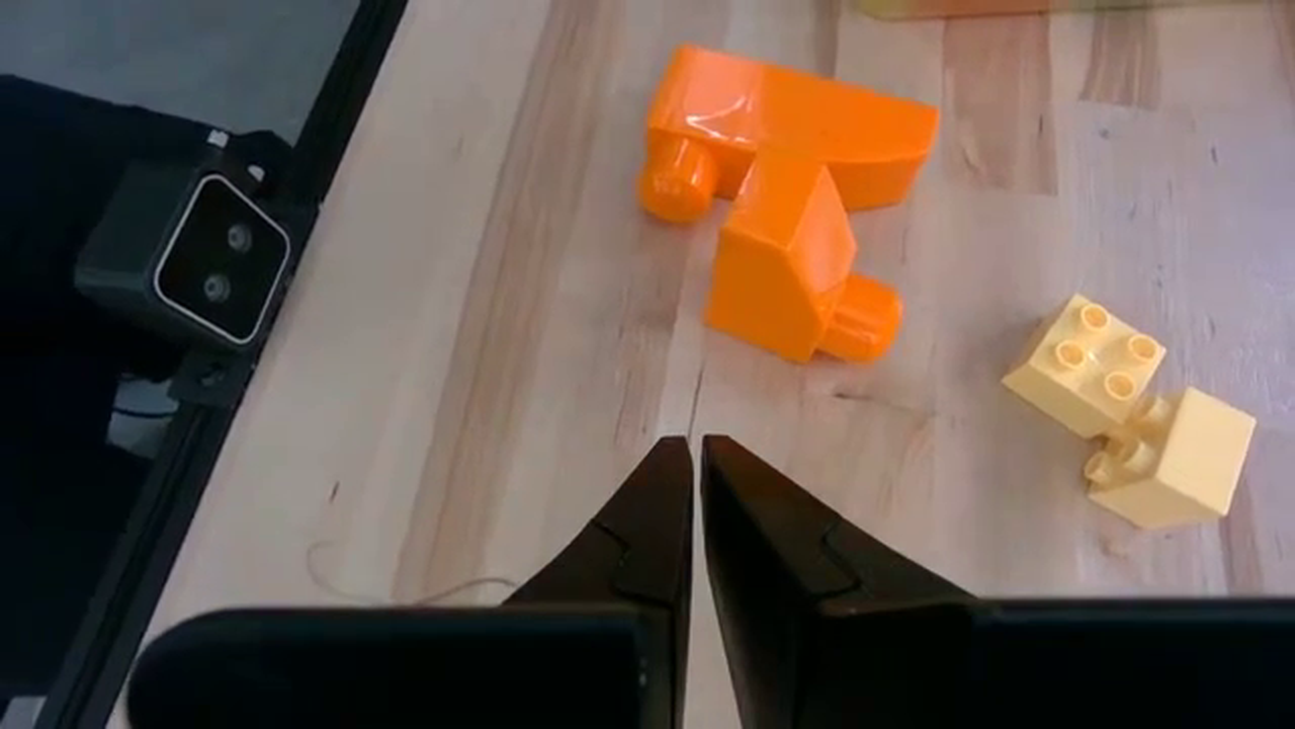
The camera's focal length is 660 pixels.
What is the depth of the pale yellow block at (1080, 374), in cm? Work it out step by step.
Actual size ≈ 3.6 cm
Opposite edges: (1052, 417), (1118, 318)
Apparent size = sqrt((1118 - 1052)^2 + (417 - 318)^2) = 119 px
Depth = focal length * actual size / apparent size = 660 * 3.6 / 119 = 20.0 cm
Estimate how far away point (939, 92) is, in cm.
26.3
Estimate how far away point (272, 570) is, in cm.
20.2
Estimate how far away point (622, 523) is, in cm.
7.4
